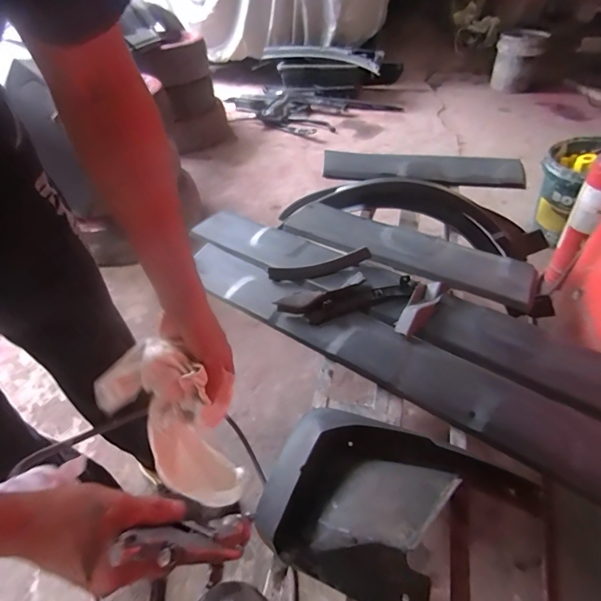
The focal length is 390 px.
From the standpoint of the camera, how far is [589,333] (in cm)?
95.0

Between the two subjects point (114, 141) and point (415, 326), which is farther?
point (415, 326)

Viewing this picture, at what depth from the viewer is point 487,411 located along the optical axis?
0.644 meters

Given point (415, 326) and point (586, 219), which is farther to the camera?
point (586, 219)

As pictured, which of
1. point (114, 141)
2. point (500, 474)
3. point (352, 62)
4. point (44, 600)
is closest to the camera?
point (114, 141)

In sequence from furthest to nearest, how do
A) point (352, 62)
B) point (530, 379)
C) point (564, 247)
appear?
point (352, 62)
point (564, 247)
point (530, 379)

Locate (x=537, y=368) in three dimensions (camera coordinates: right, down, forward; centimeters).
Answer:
(43.7, 12.5, 71.3)

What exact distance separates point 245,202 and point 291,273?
3.738 ft

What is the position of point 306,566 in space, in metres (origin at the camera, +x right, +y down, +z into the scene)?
(0.008, 0.357, 0.517)

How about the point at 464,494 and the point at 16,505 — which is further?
the point at 464,494

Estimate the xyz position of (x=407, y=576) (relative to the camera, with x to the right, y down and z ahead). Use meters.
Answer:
(0.128, 0.332, 0.463)

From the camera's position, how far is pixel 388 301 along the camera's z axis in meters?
0.815

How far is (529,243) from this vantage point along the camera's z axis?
104.0 centimetres

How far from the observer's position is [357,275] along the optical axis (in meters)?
0.853

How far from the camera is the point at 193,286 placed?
454 millimetres

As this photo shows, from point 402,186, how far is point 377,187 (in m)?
0.071

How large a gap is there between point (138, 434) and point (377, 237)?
27.62 inches

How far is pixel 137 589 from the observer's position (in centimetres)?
76.0

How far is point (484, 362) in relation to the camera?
734 mm

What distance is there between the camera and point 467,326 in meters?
0.778

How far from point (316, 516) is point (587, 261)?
3.192 ft

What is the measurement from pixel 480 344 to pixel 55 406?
3.760 ft

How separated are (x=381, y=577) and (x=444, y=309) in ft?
1.638
